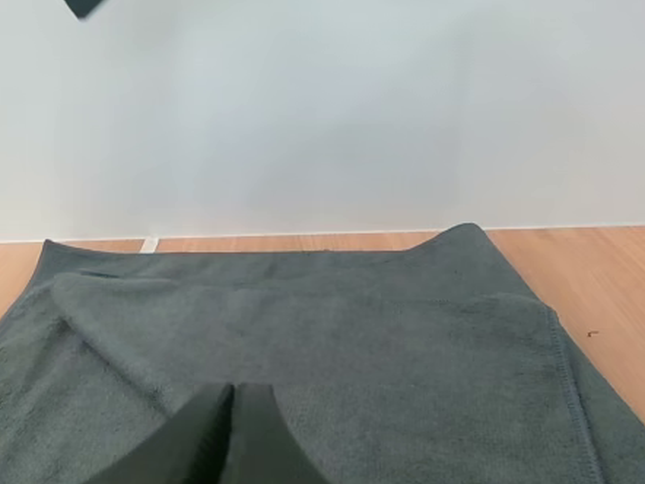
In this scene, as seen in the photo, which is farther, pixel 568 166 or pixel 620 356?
pixel 568 166

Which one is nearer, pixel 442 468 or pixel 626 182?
pixel 442 468

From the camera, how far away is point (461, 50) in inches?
16.78

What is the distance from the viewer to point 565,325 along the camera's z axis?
37.7cm

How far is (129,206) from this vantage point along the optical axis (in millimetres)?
484

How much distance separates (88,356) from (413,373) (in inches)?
7.93

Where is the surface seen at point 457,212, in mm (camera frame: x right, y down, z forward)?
(115, -25, 494)

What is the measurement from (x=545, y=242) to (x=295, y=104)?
23.2 centimetres

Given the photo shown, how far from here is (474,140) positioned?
46.2cm

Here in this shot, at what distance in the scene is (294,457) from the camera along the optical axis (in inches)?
3.21

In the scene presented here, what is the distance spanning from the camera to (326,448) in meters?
0.282

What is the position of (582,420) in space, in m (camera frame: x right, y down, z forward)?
(0.133, 0.092, 0.293)

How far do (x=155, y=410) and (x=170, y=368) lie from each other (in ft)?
0.108

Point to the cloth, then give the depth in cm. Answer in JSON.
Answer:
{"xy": [331, 398], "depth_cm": 31.4}

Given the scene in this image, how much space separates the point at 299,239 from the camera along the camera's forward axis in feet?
1.612

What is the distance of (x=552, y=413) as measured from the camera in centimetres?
30.0

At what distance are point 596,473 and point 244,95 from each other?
0.337m
